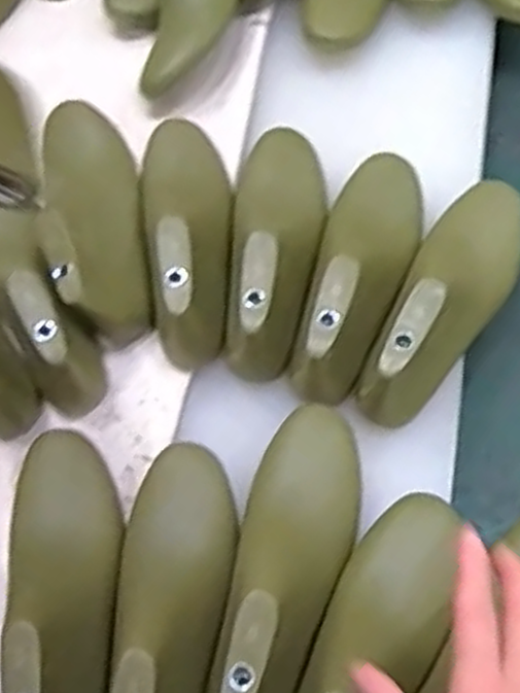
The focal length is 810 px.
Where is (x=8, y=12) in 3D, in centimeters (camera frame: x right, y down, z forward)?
(-27.6, -36.4, 91.5)

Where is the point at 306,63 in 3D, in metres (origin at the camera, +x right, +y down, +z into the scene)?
(0.047, -0.288, 0.853)

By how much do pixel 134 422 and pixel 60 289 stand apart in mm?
121

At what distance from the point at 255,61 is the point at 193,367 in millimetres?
361

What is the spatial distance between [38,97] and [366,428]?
0.50m

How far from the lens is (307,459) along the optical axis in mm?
605

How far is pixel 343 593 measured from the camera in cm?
56.2

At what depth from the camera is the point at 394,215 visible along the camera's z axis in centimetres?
72.8

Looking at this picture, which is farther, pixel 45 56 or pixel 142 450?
pixel 45 56

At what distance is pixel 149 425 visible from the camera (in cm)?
65.4

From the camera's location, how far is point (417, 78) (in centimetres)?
84.3

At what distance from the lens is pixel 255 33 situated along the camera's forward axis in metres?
0.87

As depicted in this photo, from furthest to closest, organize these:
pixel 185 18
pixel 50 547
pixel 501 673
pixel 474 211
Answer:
pixel 185 18 > pixel 474 211 > pixel 50 547 > pixel 501 673

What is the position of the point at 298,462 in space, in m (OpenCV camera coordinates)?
(0.029, 0.088, 0.604)

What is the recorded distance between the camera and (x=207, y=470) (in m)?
0.59

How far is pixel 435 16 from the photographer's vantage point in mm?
877

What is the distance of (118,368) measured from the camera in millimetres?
687

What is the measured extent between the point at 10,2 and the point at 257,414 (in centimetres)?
57.2

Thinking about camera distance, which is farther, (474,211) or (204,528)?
(474,211)

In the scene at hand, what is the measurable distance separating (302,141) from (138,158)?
155 mm

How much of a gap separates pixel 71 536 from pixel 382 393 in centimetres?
25.1

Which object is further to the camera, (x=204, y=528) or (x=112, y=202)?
(x=112, y=202)

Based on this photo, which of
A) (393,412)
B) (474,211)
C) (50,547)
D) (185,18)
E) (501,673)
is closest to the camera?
(501,673)
